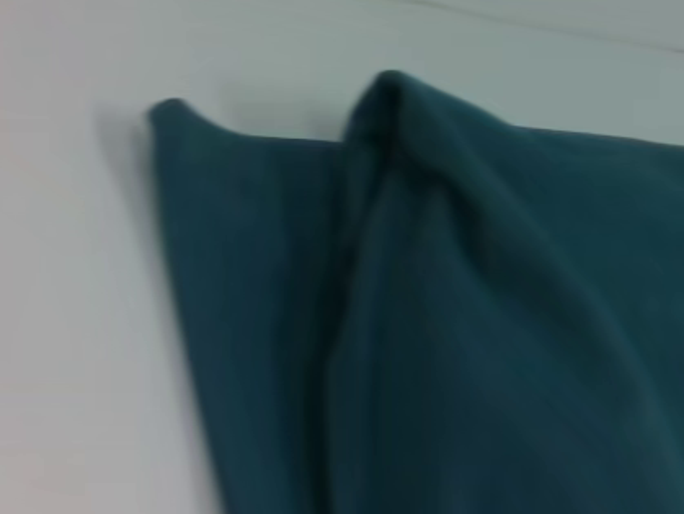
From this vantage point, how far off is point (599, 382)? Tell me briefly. Point (599, 382) is at a depth of 279 mm.
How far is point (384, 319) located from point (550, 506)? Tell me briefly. The estimated distance from point (550, 506) to point (384, 319) is 63 mm.
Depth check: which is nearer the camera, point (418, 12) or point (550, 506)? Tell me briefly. Of point (418, 12) and point (550, 506), the shallower in depth is point (550, 506).
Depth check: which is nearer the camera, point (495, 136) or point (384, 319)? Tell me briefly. Looking at point (495, 136) and point (384, 319), the camera sits closer to point (384, 319).
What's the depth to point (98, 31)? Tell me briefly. Point (98, 31) sits 307 mm from the camera.
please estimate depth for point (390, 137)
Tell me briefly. From the viewpoint of this photo, point (390, 137) is 290 mm away.
